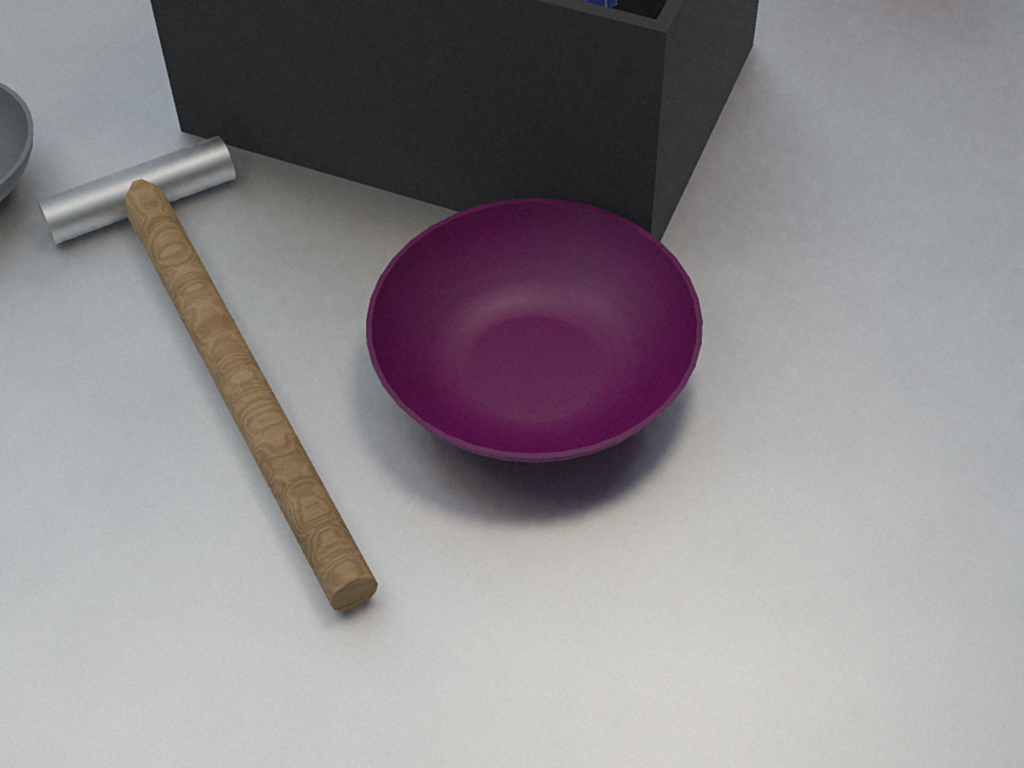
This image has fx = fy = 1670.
- Would you say the hammer at (x=220, y=345) lies more than 50 inches from where the camera is?
= No.
- the depth at the point at (x=441, y=160), in inches?
= 37.0
- Find the distance between the point at (x=642, y=296) and the camera. I need it in inches.
= 35.4
- Find the distance between the point at (x=450, y=260) and the camera. I need it in inches.
= 35.9
- What's the depth of the bowl at (x=534, y=329) in this frame, in inches?
= 35.8
- Looking at this photo, what's the depth of the point at (x=399, y=321), in inches?
= 34.9
- Compute the norm of the vector from the point at (x=171, y=335) to the hammer at (x=220, y=345). I need it in inches.
= 2.0
- From this vantage point, how far off is the point at (x=192, y=206), in inches?
= 38.3
